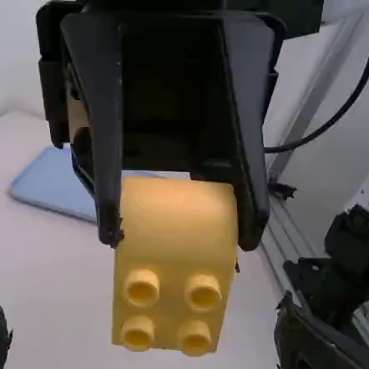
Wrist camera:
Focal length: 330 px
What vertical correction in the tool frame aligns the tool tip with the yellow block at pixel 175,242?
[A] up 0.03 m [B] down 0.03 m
A

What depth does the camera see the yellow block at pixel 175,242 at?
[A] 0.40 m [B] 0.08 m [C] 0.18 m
B

